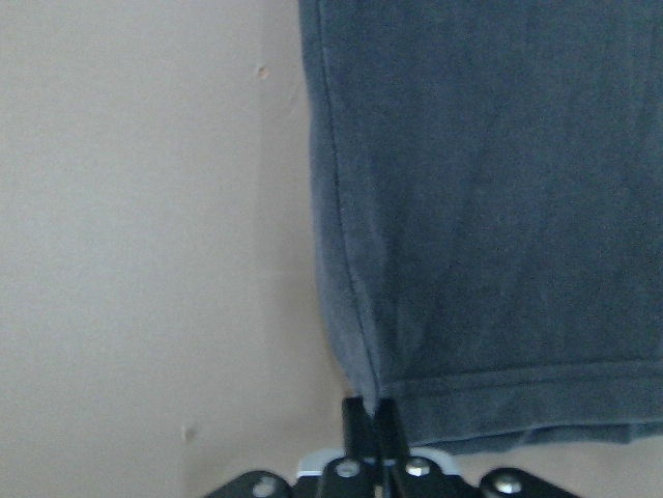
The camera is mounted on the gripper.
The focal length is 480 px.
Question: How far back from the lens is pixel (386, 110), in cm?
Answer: 17.7

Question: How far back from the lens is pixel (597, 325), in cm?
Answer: 19.1

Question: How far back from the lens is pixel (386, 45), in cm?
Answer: 17.8

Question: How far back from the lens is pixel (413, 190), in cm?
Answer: 17.8

